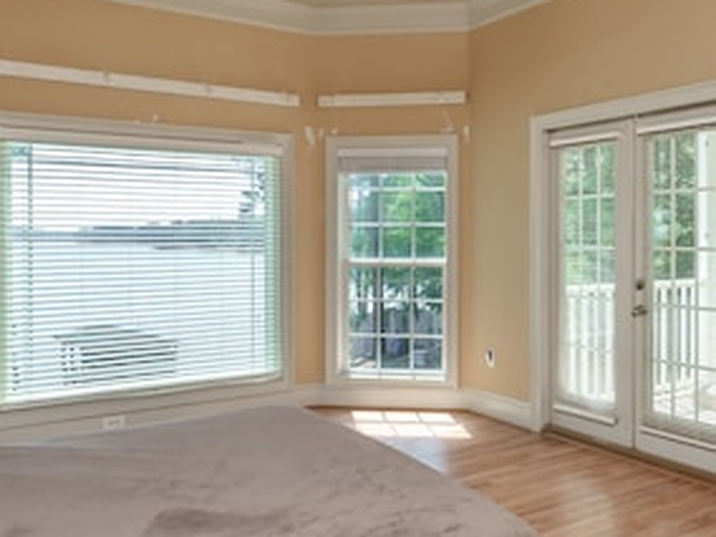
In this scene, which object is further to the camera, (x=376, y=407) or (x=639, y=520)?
(x=376, y=407)

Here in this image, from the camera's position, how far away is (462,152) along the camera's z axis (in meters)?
5.21

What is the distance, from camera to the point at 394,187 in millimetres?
5413

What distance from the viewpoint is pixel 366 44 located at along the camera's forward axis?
538 centimetres

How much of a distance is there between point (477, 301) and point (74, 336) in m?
2.53

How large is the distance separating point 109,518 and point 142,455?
550 mm

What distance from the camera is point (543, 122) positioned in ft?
14.9

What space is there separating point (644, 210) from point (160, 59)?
325 centimetres

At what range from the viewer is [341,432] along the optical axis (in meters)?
2.75

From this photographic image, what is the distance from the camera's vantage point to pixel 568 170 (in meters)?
4.50

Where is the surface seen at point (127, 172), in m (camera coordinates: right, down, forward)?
(-1.40, -0.62, 5.09)

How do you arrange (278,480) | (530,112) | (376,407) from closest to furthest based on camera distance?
1. (278,480)
2. (530,112)
3. (376,407)

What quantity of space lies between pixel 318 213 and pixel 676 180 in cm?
268

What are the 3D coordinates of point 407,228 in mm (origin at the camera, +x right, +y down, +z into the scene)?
(381, -297, 5392)

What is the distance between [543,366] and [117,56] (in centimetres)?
333

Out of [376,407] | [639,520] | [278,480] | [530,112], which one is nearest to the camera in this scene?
[278,480]

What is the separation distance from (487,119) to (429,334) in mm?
1589

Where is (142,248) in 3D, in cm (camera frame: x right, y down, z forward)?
(-132, -15, 516)

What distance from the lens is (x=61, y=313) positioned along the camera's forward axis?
5.00 metres

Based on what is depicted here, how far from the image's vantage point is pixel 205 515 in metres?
2.04

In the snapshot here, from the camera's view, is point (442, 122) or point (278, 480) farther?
point (442, 122)

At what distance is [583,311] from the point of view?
445 cm

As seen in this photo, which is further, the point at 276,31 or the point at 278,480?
the point at 276,31
